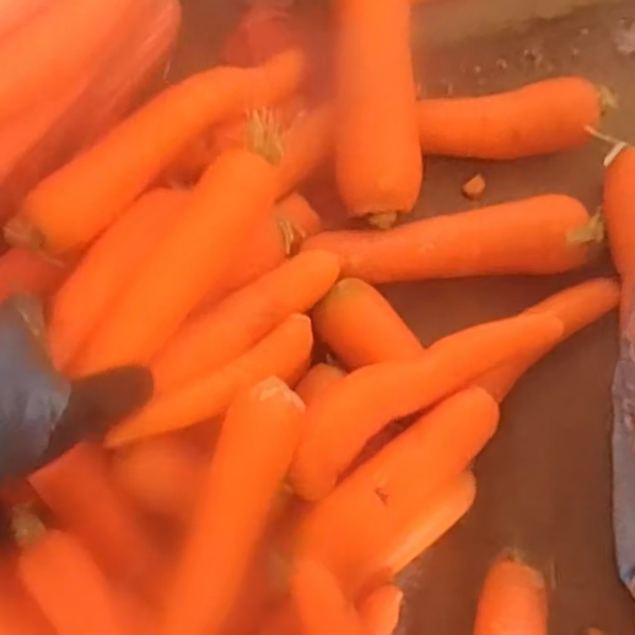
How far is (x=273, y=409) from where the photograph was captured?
417 millimetres

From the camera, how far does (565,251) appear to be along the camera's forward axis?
1.724 ft

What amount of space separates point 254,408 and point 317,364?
0.356ft

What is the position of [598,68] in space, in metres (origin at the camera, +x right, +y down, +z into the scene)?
(0.256, -0.227, 0.656)

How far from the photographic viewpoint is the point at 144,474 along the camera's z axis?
0.439m

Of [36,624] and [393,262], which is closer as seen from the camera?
[36,624]

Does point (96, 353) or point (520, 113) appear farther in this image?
point (520, 113)

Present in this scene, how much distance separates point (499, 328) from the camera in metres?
0.475

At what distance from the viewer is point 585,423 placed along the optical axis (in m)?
0.520

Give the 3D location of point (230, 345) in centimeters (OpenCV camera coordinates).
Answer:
(-5.6, 1.8, 45.9)

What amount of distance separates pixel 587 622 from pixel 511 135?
1.193 feet

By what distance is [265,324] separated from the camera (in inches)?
18.62

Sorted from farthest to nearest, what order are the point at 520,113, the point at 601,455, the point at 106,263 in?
the point at 520,113, the point at 601,455, the point at 106,263

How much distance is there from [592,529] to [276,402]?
0.823ft

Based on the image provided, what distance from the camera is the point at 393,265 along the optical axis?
0.533 meters

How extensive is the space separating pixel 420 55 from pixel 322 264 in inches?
10.06

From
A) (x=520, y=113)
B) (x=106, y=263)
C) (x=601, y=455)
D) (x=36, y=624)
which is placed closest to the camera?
(x=36, y=624)

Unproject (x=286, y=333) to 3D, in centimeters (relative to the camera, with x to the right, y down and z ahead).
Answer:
(-2.0, 1.0, 46.3)

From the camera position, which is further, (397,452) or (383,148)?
(383,148)

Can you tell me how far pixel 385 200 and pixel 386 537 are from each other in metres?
0.240

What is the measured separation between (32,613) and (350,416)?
0.217m

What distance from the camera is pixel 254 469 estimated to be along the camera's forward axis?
416 mm

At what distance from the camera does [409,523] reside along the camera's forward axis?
45.3 centimetres
